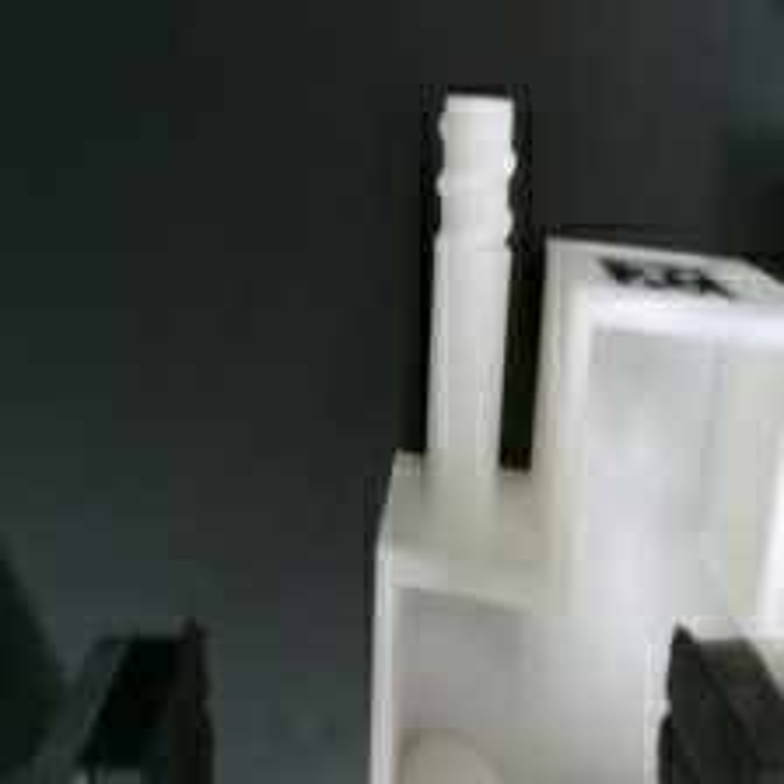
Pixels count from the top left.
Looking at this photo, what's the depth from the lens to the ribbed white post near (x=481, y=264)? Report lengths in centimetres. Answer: 10.2 cm.
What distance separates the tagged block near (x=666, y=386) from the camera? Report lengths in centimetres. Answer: 12.0 cm.
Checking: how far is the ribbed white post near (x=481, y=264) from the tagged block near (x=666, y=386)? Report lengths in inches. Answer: 1.9 in.
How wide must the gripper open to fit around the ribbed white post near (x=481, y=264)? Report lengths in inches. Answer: 0.5 in.
